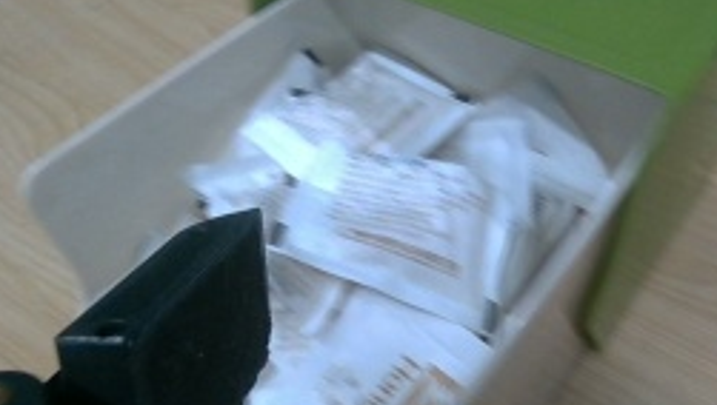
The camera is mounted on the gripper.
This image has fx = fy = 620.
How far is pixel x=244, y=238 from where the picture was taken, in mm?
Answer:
88 mm
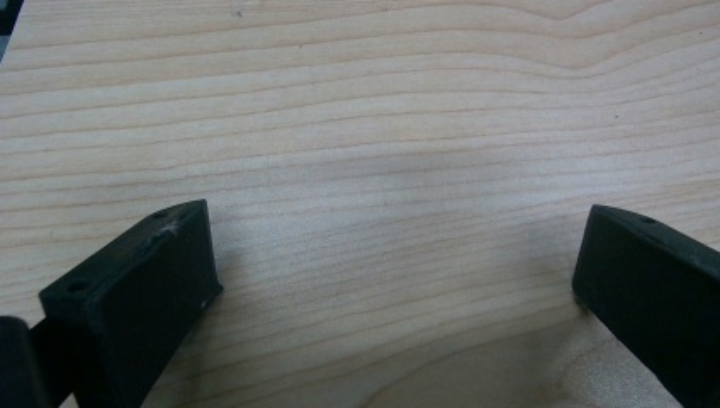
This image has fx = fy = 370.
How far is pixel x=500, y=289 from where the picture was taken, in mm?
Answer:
101 mm
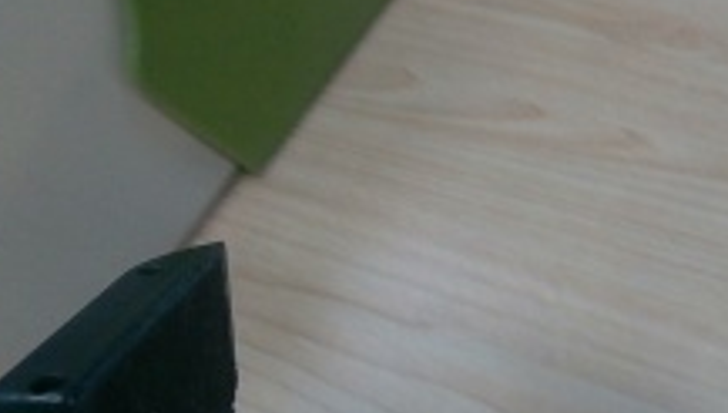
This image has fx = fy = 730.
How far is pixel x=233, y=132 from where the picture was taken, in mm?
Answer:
233 mm
